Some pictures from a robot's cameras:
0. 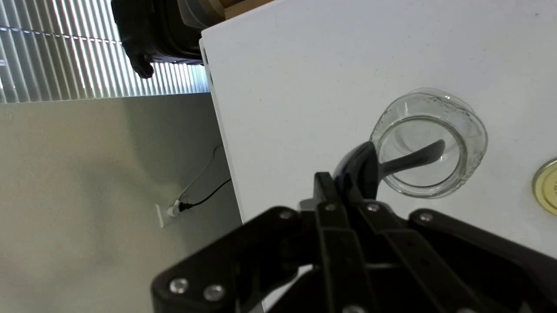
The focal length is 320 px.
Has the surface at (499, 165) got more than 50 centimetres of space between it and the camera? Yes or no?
No
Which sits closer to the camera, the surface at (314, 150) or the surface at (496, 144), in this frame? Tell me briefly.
Going with the surface at (496, 144).
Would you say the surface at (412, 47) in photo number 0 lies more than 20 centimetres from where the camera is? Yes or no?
Yes
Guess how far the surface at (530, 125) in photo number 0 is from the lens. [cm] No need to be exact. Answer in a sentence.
It's roughly 33 centimetres from the lens.
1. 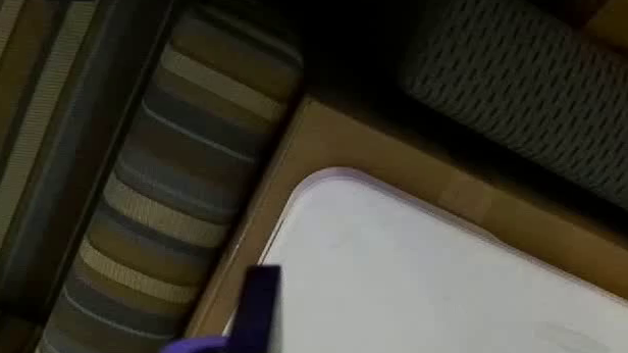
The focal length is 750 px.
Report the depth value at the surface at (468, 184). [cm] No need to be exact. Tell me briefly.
Approximately 69 centimetres.
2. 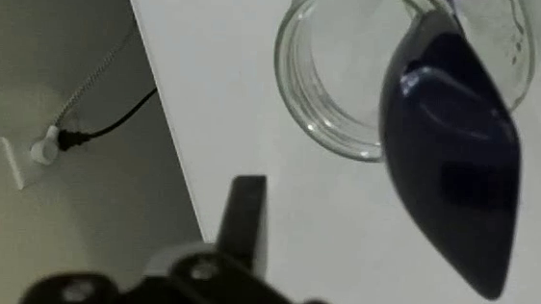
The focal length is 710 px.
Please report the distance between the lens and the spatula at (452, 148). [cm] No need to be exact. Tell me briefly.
Around 14 centimetres.
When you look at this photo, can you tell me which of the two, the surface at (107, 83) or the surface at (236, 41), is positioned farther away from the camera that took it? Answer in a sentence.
The surface at (107, 83) is farther.
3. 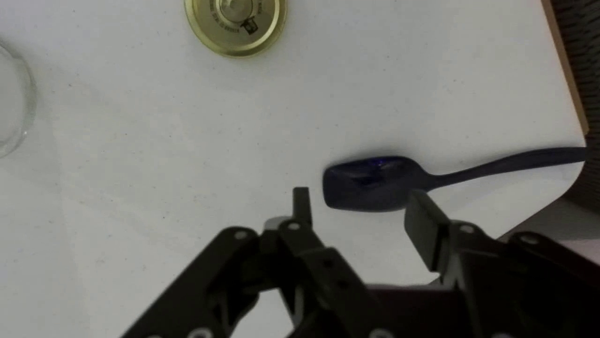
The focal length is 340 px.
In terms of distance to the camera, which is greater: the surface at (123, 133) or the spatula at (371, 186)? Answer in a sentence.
The more distant is the spatula at (371, 186).
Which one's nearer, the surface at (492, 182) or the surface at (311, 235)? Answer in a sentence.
I'd say the surface at (311, 235).
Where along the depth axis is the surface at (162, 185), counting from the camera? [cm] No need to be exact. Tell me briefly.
27 centimetres, roughly.
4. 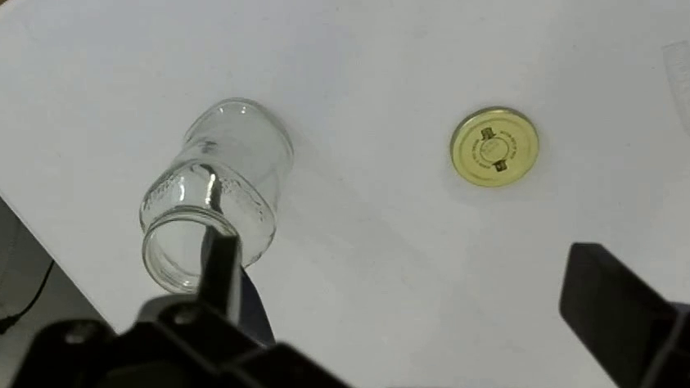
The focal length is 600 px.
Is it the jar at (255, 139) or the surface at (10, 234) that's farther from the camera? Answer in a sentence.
The surface at (10, 234), it's more distant.
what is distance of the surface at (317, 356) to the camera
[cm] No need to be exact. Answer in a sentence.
Its depth is about 61 centimetres.
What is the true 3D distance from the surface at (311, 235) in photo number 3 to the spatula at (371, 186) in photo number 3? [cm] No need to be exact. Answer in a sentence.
That's roughly 18 centimetres.
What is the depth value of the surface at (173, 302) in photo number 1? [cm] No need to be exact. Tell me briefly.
Approximately 75 centimetres.
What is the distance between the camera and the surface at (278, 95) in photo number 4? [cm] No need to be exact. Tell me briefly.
Approximately 48 centimetres.
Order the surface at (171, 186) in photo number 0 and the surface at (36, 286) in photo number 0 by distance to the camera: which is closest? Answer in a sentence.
That would be the surface at (36, 286) in photo number 0.
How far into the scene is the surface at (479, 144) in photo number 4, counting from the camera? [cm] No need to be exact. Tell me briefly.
Somewhere near 48 centimetres.
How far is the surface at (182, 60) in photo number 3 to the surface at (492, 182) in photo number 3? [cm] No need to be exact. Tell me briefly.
About 29 centimetres apart.
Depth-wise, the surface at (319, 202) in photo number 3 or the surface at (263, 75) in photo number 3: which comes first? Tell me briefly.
Going with the surface at (263, 75) in photo number 3.
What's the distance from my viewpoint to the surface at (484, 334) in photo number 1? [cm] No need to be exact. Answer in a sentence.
I'd estimate 70 centimetres.
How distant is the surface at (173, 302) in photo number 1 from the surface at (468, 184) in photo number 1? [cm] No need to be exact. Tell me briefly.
About 31 centimetres apart.
